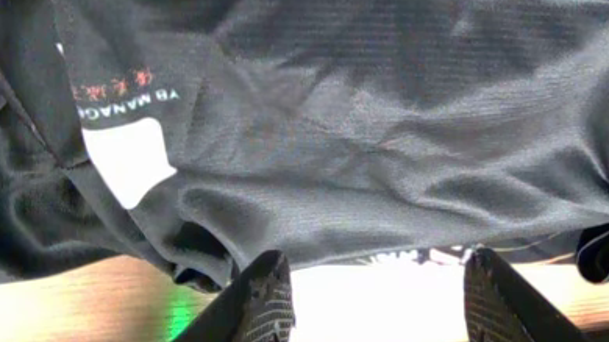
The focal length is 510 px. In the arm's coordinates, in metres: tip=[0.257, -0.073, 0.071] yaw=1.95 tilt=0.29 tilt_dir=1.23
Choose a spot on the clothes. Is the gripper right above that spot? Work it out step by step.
Clothes: at (375, 81)
Spot straight below the gripper: (321, 55)
Error right in the image ≈ 0.017 m
Error up in the image ≈ -0.011 m
Image right, in the arm's axes = (cos(yaw), sin(yaw)) = (cos(1.95), sin(1.95)) = (-0.370, 0.929)
Image up, in the arm's axes = (-sin(yaw), cos(yaw)) = (-0.929, -0.370)
Move = error right · image right + error up · image up = 0.017 · (-0.370, 0.929) + (-0.011) · (-0.929, -0.370) = (0.004, 0.020) m
Target = tip + move = (0.257, -0.073) + (0.004, 0.020) = (0.261, -0.053) m
Length of the move = √(0.004² + 0.020²) = 0.02040 m
Lined up (within 0.02 m)? 0.02040 ≥ 0.02, so no
